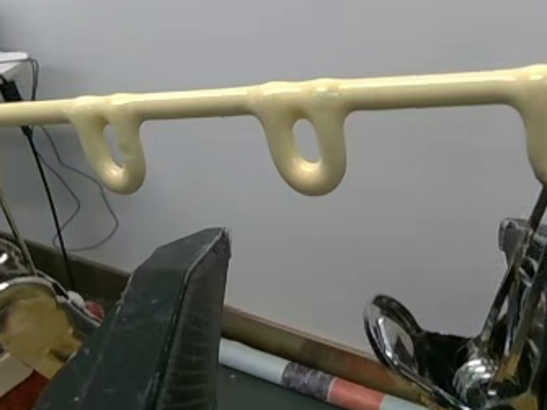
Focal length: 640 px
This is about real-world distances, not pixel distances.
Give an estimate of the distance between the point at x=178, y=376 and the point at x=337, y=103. approx 4.3 cm
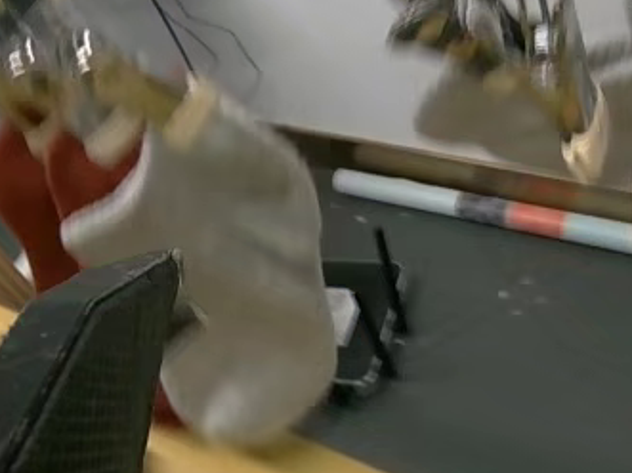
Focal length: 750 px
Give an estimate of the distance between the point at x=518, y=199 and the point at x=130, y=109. approx 113.9 cm
